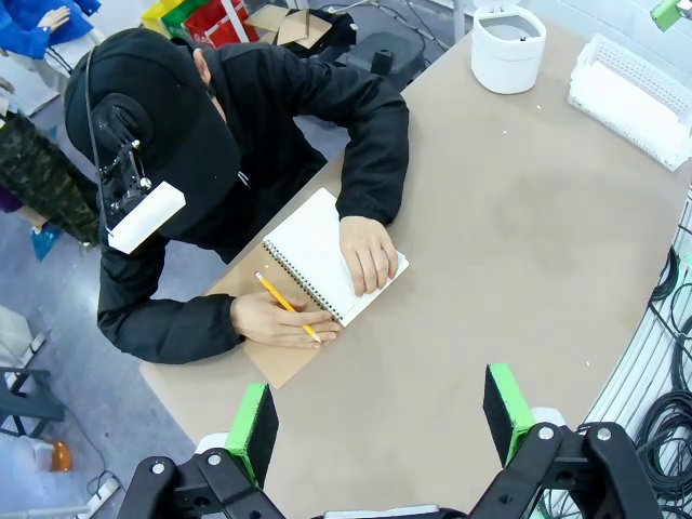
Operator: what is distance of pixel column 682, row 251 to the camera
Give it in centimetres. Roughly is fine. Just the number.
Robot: 61
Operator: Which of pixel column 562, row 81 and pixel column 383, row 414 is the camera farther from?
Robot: pixel column 562, row 81
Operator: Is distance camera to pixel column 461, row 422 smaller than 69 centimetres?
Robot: Yes.
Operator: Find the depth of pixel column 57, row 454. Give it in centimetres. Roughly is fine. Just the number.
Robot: 136
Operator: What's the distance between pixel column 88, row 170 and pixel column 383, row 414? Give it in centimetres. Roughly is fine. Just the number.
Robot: 249
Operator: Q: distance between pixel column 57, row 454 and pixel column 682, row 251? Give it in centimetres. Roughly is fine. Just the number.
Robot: 244
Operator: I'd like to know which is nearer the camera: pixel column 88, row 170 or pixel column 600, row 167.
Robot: pixel column 600, row 167
